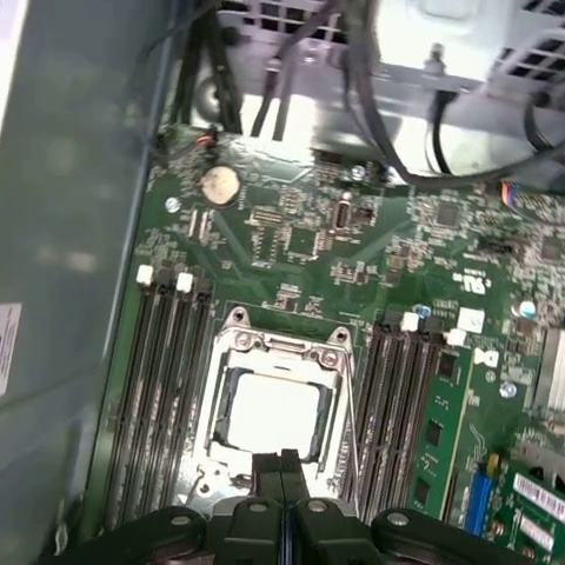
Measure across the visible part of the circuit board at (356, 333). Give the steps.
Physical span: about 18.0 cm
Edges: (356, 161), (356, 502)
Span in pixels = 502 - 161 = 341 px
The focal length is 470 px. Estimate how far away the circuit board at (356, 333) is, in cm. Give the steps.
Depth = focal length * physical span / span in pixels = 470 * 18.0 / 341 = 24.8 cm
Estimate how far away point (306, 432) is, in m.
0.240
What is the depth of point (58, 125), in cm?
15.1
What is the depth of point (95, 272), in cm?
21.1
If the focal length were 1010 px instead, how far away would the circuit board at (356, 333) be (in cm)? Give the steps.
Depth = focal length * physical span / span in pixels = 1010 * 18.0 / 341 = 53.3 cm
